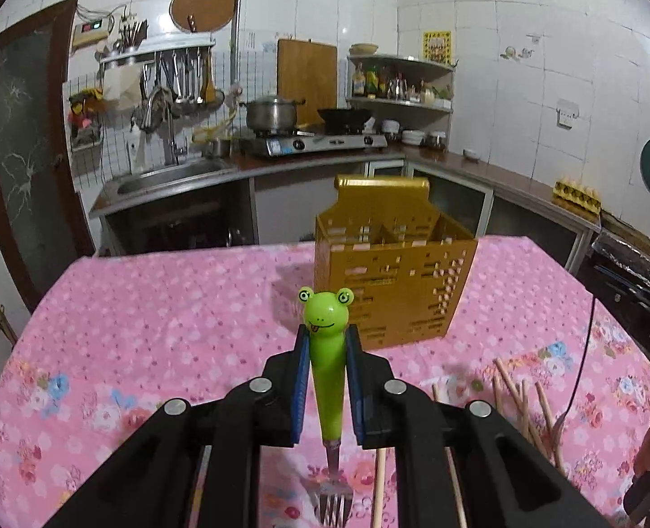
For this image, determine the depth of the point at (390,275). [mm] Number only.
240
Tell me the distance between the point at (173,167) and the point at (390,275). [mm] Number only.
1237
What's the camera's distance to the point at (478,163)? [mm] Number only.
1436
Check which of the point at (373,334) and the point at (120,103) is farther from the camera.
point at (120,103)
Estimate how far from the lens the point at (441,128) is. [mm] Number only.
1704
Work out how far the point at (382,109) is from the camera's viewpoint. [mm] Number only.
1782
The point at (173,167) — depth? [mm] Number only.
1102
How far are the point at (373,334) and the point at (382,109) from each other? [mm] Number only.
1962
